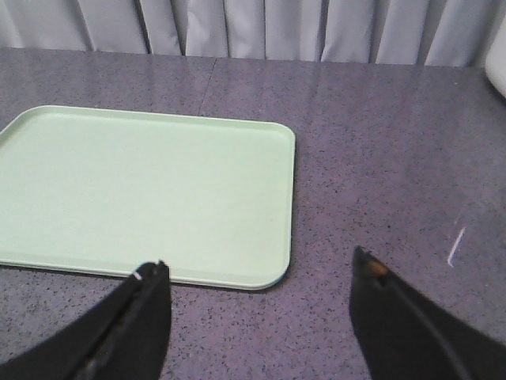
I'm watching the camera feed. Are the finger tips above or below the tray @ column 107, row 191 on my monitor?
below
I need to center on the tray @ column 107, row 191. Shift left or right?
left
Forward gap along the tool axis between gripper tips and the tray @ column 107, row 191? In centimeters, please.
30.5 cm
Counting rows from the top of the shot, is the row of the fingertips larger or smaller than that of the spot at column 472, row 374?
smaller
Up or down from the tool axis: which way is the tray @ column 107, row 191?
down
